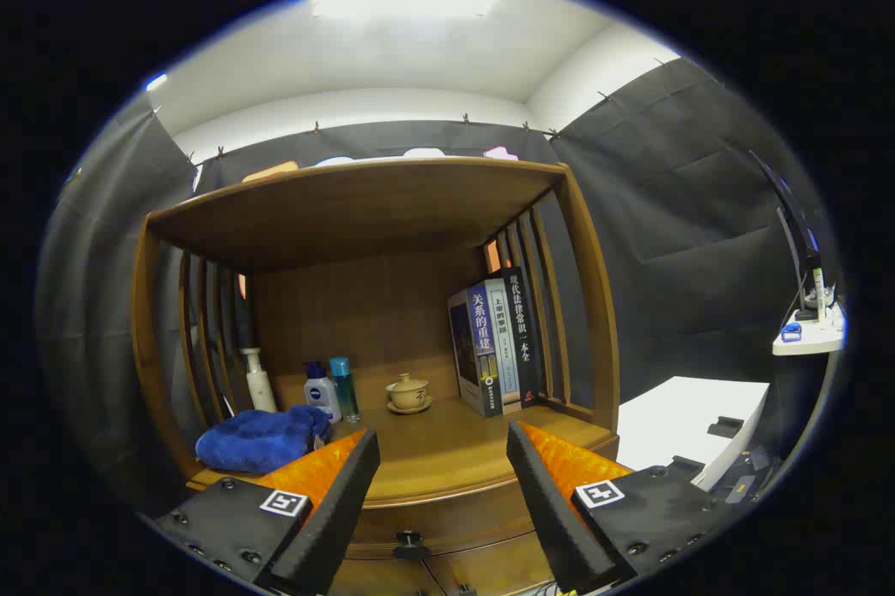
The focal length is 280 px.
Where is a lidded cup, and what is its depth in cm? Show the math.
Location: (408, 392)
Edges: (386, 395), (428, 392)
Size in pixels = sqrt((428 - 386)^2 + (395 - 392)^2) = 42 px
Physical size: about 8.0 cm
Distance from the camera = focal length * physical size / size in pixels = 280 * 8.0 / 42 = 53.3 cm
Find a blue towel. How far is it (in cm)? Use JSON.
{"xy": [261, 439], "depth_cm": 25.5}
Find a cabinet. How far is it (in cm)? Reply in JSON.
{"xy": [398, 477], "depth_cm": 26.7}
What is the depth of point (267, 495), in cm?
6.0
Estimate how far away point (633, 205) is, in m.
0.94
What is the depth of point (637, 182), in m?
0.89
